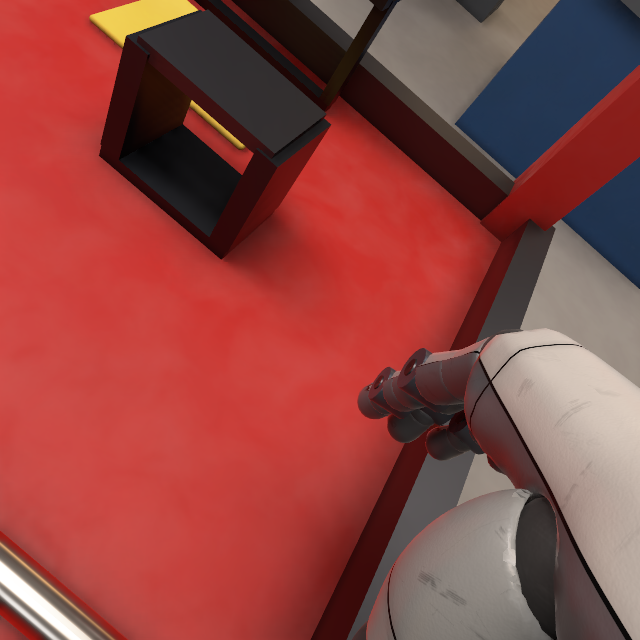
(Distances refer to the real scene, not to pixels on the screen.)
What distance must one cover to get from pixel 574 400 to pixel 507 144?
8.041 feet

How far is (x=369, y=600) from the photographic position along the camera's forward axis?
0.27m

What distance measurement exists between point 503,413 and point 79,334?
10.44 inches

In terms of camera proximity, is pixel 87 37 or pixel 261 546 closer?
pixel 261 546

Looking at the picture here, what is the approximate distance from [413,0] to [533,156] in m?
1.16

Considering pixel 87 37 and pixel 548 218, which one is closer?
pixel 87 37

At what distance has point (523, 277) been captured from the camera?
1.596 ft

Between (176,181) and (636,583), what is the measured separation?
375 mm

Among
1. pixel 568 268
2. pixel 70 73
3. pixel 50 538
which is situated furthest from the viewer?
pixel 568 268

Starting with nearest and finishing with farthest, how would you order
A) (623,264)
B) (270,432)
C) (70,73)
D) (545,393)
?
(545,393), (270,432), (70,73), (623,264)

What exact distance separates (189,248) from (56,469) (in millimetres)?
167

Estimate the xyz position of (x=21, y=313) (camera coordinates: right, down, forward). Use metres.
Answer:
(-0.164, -0.004, 0.304)

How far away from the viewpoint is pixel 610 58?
197.2 cm

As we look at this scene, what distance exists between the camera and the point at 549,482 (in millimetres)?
92

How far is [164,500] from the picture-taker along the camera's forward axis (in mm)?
291

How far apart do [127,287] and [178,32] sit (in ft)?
0.51

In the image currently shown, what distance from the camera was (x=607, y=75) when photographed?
2.01m

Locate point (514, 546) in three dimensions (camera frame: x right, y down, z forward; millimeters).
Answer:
(31, 36, 88)

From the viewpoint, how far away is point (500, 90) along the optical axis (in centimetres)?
220.3

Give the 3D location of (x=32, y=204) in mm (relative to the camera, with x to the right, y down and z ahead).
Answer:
(-176, -71, 340)

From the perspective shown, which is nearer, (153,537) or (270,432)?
(153,537)

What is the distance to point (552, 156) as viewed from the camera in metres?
0.50

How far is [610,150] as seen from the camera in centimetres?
47.6
